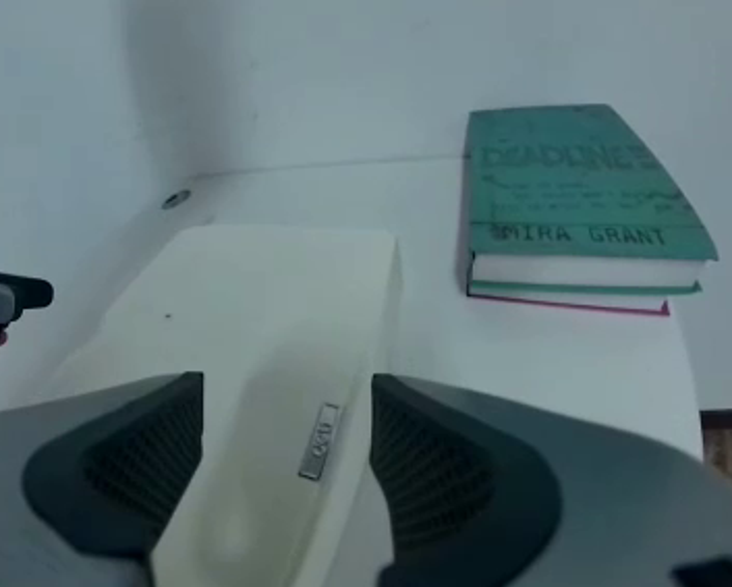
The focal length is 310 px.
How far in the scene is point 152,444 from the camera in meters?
0.07

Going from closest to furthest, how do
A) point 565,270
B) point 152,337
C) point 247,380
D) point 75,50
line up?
point 247,380, point 152,337, point 565,270, point 75,50

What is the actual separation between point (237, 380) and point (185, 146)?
604 mm

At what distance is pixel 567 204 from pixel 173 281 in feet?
0.99

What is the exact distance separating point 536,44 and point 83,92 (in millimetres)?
945

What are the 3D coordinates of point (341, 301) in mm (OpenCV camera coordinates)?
(-13, 5, 172)

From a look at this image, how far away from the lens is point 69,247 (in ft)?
1.73

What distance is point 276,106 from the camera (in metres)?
0.42

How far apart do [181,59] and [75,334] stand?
49.6 cm

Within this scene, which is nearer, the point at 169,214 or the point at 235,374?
the point at 235,374

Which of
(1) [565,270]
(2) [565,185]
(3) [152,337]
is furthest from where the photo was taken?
(2) [565,185]

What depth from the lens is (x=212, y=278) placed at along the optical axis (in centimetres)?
20.6

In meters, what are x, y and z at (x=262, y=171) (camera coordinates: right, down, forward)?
(-0.185, -0.222, 0.521)

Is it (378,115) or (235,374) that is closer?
(235,374)

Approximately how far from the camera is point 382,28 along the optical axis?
300 mm

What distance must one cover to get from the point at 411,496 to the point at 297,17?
473mm

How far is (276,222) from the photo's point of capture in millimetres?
405

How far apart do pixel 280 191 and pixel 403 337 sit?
1.003ft

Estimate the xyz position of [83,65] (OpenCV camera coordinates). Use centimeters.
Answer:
(-63.4, -50.9, 40.1)

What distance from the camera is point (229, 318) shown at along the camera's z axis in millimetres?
178

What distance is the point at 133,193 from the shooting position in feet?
2.10

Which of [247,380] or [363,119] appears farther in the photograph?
[363,119]

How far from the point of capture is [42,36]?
0.30 metres
